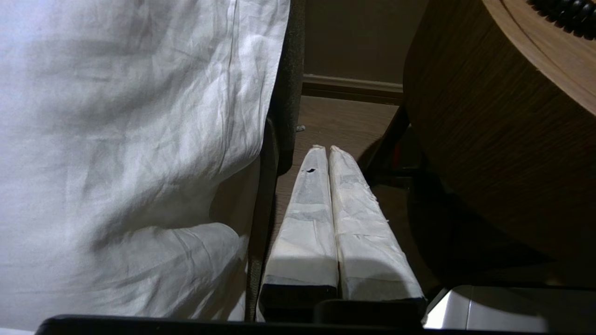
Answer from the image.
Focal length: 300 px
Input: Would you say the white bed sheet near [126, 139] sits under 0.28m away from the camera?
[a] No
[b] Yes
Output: [b]
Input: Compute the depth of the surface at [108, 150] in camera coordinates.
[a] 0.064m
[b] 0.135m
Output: [b]
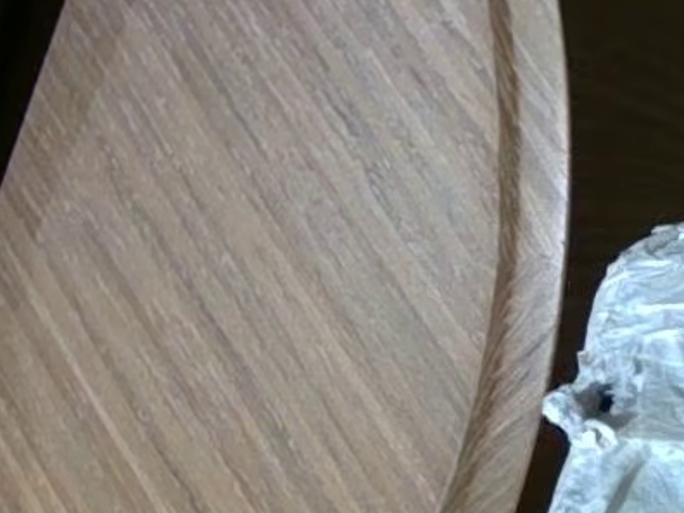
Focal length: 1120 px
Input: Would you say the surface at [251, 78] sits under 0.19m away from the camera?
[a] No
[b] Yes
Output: [a]
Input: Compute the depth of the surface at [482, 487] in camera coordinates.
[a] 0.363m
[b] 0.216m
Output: [b]
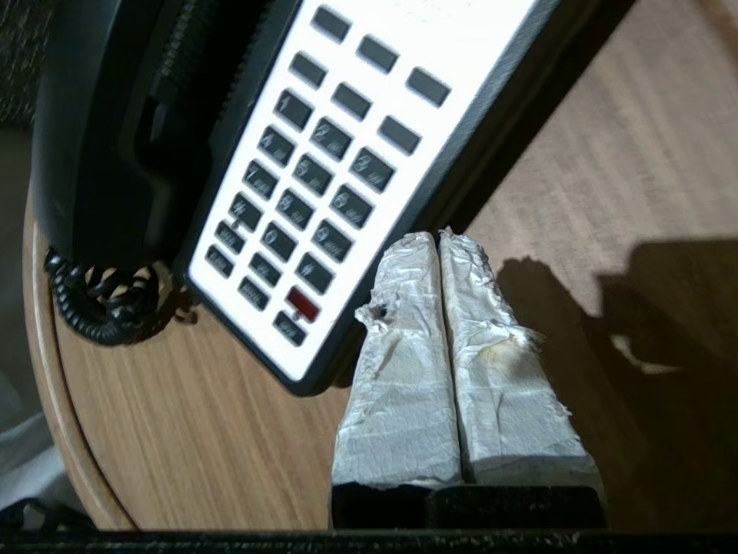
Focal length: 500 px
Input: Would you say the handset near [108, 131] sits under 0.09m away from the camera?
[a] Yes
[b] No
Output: [b]
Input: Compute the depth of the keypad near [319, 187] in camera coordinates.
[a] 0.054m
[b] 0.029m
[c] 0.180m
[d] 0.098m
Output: [c]
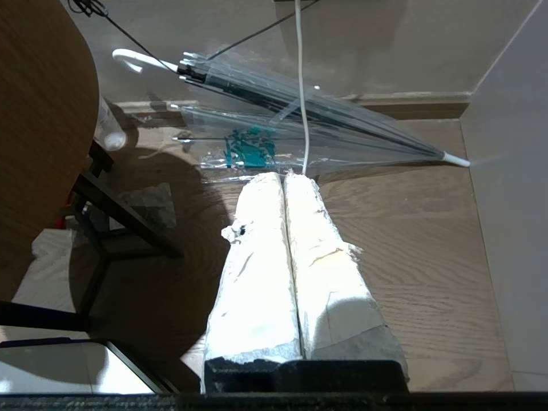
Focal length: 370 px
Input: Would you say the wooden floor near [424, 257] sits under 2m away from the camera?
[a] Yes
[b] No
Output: [a]
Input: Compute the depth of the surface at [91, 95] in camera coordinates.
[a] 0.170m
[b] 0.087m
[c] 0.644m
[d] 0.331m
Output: [d]
